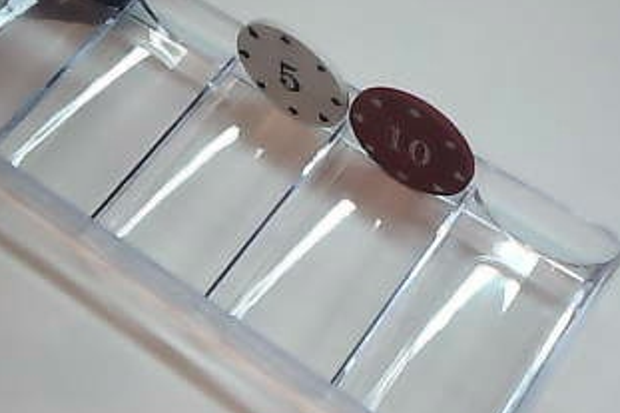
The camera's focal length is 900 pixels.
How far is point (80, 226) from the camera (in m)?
0.265
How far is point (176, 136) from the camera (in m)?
0.277
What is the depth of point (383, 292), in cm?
25.1
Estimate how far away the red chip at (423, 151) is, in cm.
24.4
